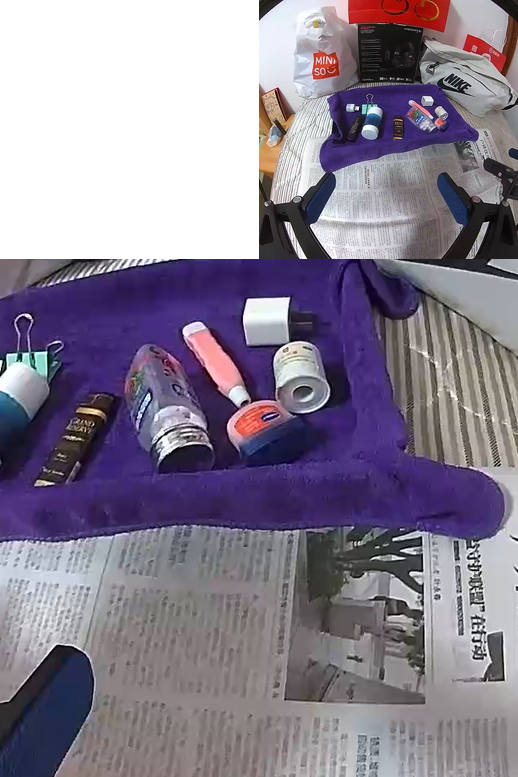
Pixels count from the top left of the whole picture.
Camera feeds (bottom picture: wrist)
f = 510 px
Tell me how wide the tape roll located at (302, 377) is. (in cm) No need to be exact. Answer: 3cm.
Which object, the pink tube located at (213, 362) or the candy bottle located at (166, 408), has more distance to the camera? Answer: The pink tube.
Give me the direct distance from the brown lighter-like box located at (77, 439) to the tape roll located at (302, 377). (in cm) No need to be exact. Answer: 13cm.
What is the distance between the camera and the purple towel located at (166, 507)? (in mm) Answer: 231mm.
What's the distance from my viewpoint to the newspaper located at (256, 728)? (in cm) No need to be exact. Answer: 20cm.
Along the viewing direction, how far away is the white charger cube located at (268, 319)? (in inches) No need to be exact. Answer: 12in.
